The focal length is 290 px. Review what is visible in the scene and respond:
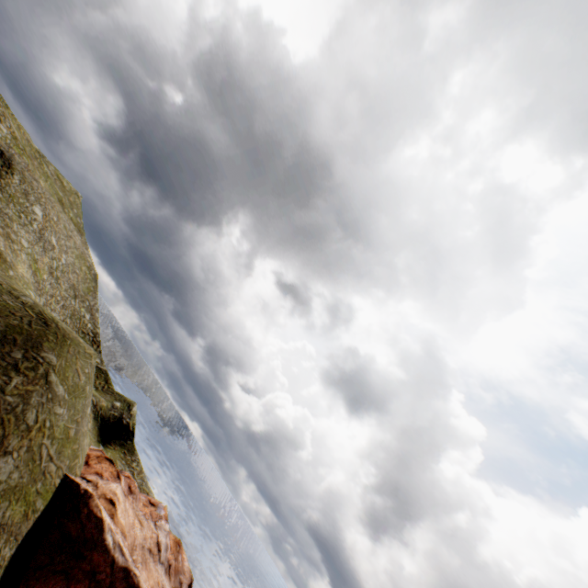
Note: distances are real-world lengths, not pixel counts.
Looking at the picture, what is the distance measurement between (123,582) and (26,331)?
18.1 metres

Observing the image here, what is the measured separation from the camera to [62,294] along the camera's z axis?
43.9 metres

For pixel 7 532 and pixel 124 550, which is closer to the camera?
pixel 7 532

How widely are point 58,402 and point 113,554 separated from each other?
11.0 meters

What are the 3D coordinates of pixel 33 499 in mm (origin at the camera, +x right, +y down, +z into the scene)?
(-16210, 12779, 18297)

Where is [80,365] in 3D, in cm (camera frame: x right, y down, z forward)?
(-1762, 587, 2425)

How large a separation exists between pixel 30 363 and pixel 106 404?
2258 cm

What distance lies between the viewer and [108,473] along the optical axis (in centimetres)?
2583

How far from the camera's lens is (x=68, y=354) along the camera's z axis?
76.3 feet

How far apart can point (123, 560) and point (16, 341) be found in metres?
16.6

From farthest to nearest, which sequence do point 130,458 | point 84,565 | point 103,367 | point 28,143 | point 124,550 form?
1. point 28,143
2. point 103,367
3. point 130,458
4. point 124,550
5. point 84,565

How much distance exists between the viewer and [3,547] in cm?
1627

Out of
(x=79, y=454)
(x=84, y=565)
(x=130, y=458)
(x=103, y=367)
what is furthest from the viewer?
(x=103, y=367)

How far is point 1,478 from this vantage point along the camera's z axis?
16344 millimetres

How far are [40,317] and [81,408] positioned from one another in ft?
25.7

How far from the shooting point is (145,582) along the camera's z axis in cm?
2467

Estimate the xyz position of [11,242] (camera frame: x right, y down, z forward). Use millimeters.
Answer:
(-31471, -5782, 32750)

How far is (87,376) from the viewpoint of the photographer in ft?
81.4

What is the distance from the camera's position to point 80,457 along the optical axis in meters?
23.4

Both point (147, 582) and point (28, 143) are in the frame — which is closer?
point (147, 582)

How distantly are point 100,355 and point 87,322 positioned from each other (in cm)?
614

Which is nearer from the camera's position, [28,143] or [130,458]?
[130,458]

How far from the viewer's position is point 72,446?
22141mm
